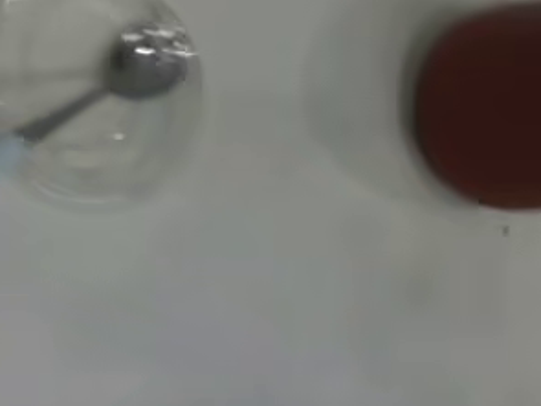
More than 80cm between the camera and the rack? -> I don't see the rack anywhere in the frame.
What distance is point [28, 46] from the camera at? Tell me briefly. -> Point [28, 46] lies at roughly 39.9cm from the camera.
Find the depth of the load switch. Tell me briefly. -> I don't see any load switch in this image.
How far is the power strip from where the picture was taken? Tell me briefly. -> No power strip in view, so I can't say.
